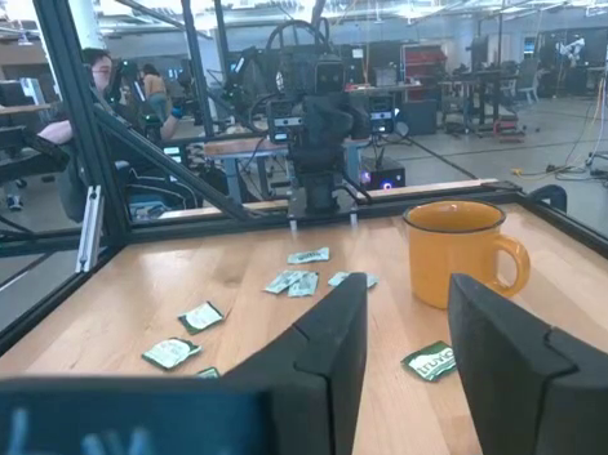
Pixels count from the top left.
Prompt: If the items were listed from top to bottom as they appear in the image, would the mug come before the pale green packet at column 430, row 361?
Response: yes

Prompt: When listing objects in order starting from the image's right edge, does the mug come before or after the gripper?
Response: before

